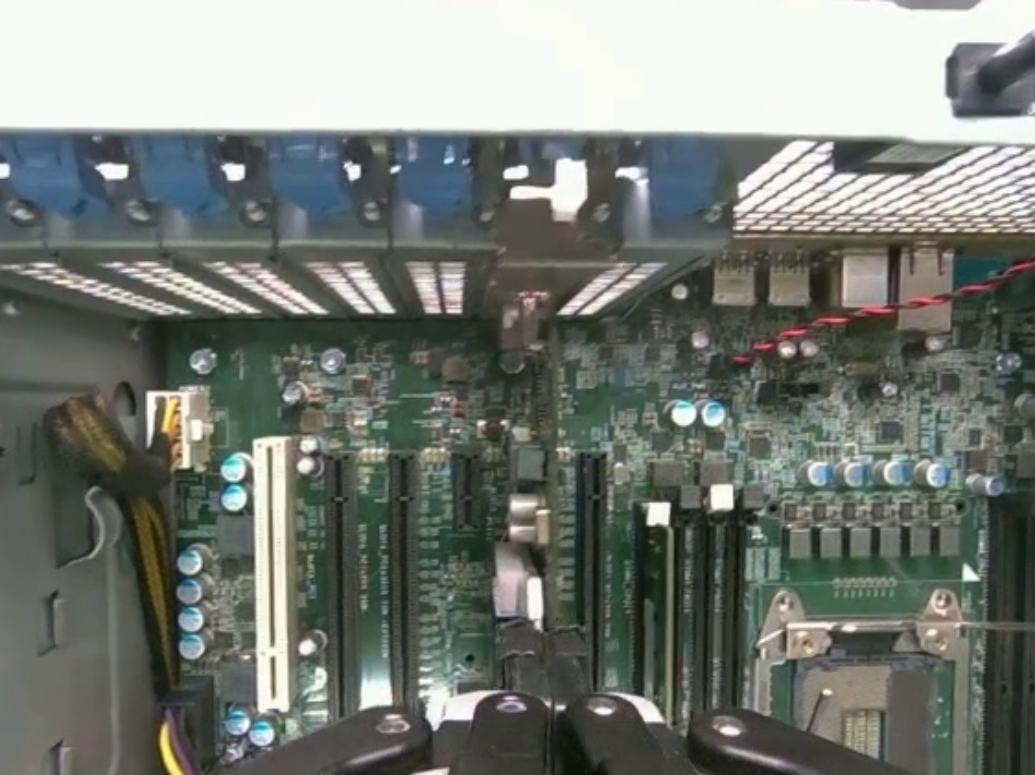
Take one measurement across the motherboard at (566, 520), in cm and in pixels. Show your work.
True size: about 27.6 cm
Endpoints: (176, 505), (989, 537)
Size in the image = sqrt((989 - 176)^2 + (537 - 505)^2) = 814 px
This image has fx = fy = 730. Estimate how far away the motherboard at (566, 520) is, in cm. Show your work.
Distance = focal length * true size / size in the image = 730 * 27.6 / 814 = 24.8 cm
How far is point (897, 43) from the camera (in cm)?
9.1
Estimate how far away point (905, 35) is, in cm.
9.1
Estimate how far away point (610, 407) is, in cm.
24.1
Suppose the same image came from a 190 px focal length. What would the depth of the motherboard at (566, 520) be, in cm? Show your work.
Distance = focal length * true size / size in the image = 190 * 27.6 / 814 = 6.4 cm
